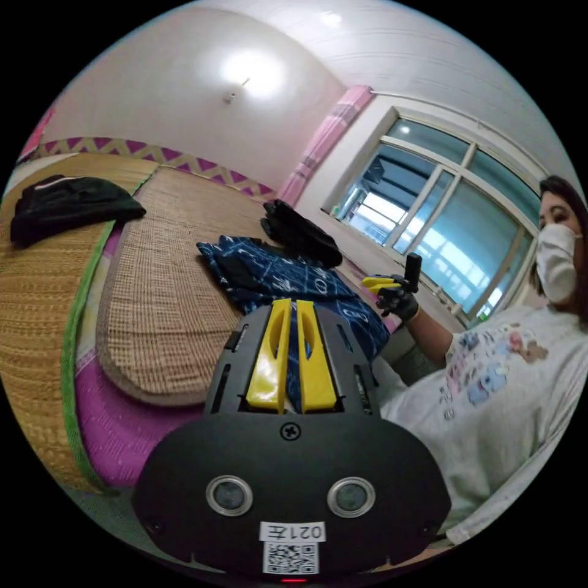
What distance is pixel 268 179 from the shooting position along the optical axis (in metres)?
1.968

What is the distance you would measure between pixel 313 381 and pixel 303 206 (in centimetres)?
230.5

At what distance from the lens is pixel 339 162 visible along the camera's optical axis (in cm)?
166.1

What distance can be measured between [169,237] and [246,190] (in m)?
2.072

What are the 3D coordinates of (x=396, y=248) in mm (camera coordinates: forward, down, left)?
(1511, -503, -1011)

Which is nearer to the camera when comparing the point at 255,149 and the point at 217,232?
the point at 217,232

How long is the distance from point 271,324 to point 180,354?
0.165 metres

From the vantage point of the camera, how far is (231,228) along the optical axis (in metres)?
0.636

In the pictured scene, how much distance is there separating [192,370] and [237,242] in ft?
1.374

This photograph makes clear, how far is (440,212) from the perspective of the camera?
3.822 feet

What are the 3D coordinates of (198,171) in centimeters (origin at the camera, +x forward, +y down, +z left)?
(147.1, -147.1, 111.7)

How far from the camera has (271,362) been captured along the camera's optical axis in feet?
0.254

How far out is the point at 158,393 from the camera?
0.422 feet

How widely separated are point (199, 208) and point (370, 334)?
84.6cm

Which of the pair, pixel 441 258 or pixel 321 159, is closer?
pixel 441 258

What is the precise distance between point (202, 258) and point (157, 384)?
12.39 inches

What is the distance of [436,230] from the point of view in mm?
1234

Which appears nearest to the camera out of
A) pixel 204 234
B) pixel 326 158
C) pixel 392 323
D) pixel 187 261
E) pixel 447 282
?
pixel 187 261

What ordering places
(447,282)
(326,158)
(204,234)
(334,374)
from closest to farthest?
(334,374), (204,234), (447,282), (326,158)

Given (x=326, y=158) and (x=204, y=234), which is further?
(x=326, y=158)

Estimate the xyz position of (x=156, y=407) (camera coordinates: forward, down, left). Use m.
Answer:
(0.127, 0.116, 0.150)

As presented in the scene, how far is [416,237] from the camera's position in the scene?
4.449 ft

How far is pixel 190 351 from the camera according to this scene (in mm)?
195
